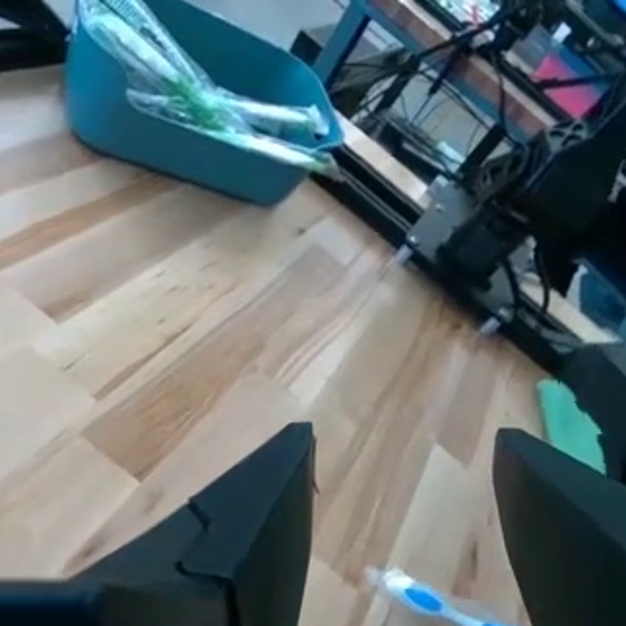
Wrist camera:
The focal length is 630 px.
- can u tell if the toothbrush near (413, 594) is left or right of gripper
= right
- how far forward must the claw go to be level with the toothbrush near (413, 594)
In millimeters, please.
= 191
